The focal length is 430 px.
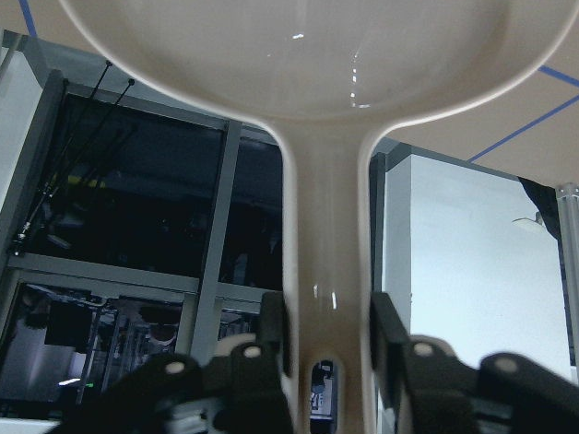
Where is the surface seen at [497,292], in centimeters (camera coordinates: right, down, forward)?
(81.1, 29.5, 165.5)

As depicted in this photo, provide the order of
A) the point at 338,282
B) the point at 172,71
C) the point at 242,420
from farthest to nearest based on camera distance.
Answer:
the point at 172,71
the point at 338,282
the point at 242,420

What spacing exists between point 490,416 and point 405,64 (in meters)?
0.138

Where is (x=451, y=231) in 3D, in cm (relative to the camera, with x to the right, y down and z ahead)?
(64.4, 5.9, 169.0)

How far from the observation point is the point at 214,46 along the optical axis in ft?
0.579

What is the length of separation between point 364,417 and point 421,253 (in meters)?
1.554

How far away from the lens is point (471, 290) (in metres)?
1.619

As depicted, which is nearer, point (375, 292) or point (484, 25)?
point (375, 292)

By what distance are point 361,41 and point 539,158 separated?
0.662 m

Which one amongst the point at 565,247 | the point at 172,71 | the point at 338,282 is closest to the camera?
the point at 338,282

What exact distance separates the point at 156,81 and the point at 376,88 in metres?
0.089

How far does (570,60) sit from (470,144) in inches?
8.31

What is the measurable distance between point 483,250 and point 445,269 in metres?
0.218

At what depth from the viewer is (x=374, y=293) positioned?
0.141m

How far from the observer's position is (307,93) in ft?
0.593

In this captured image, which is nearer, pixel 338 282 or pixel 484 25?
pixel 338 282

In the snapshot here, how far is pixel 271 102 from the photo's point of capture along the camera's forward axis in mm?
180

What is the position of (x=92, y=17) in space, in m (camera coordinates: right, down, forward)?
(-0.069, -0.070, 0.151)

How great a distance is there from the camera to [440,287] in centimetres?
157.8

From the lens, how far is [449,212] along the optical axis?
1722mm

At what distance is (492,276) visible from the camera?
167.6 centimetres

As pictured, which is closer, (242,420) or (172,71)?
(242,420)

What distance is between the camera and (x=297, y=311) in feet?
0.451
